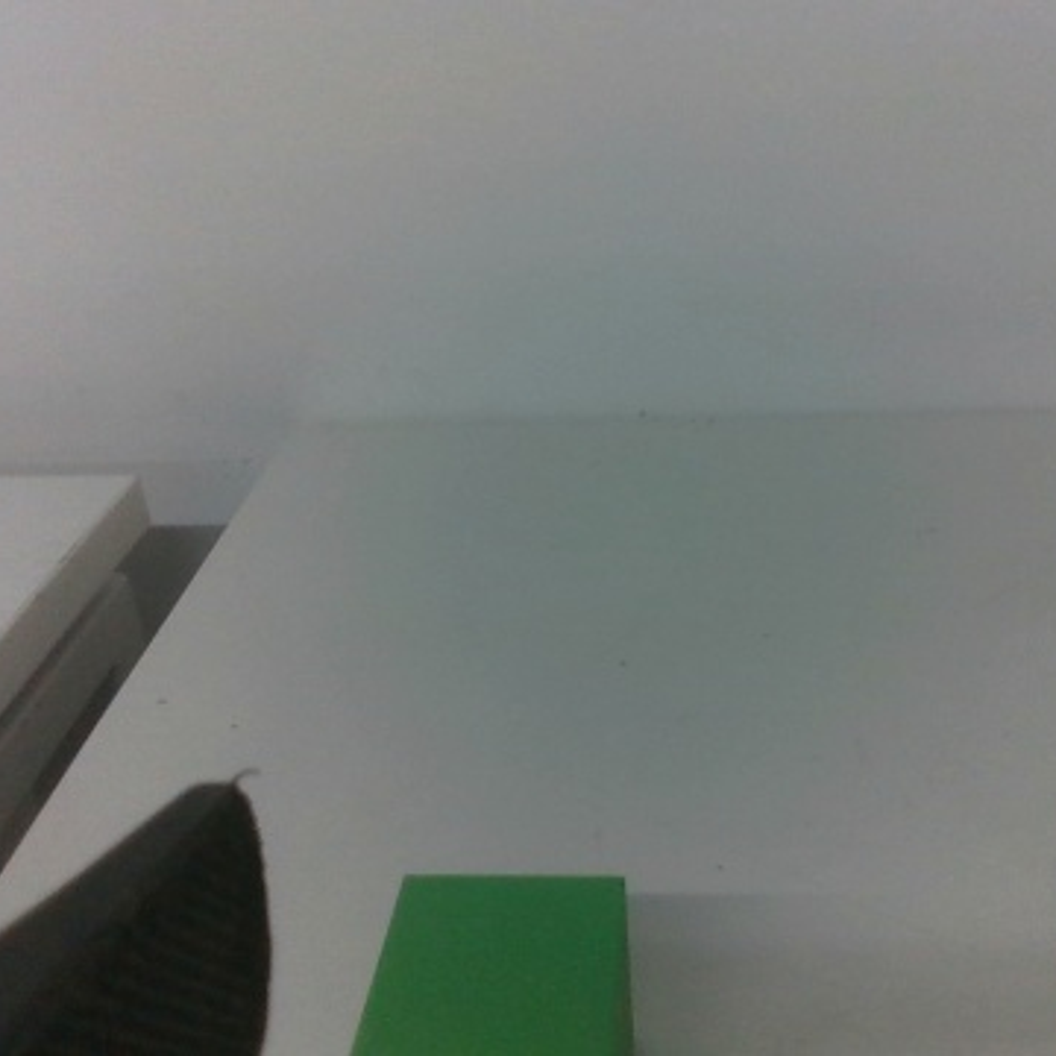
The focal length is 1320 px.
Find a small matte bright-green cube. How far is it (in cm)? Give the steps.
Location: (503, 963)
Edges: (379, 966), (626, 966)
Size in pixels = 626 − 379 = 247 px
Physical size ≈ 5.1 cm
Depth = focal length × physical size / size in pixels = 1320 × 5.1 / 247 = 27.3 cm
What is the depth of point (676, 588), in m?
0.51
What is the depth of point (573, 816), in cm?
39.2
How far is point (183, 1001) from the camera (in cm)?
9.9
